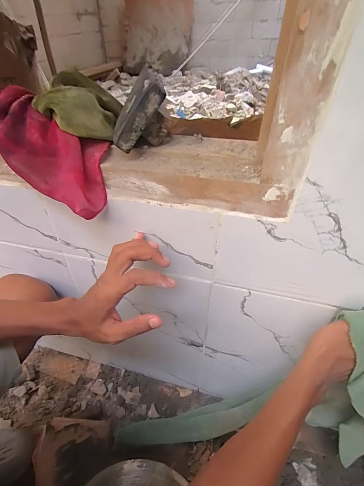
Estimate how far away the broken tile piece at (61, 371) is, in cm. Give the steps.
Edge pixels: (41, 360), (81, 374)
Real size: about 12.0 cm
Apparent size = sqrt((81 - 41)^2 + (374 - 360)^2) = 42 px
Focal length: about 270 px
Distance from the camera = focal length * real size / apparent size = 270 * 12.0 / 42 = 77.1 cm
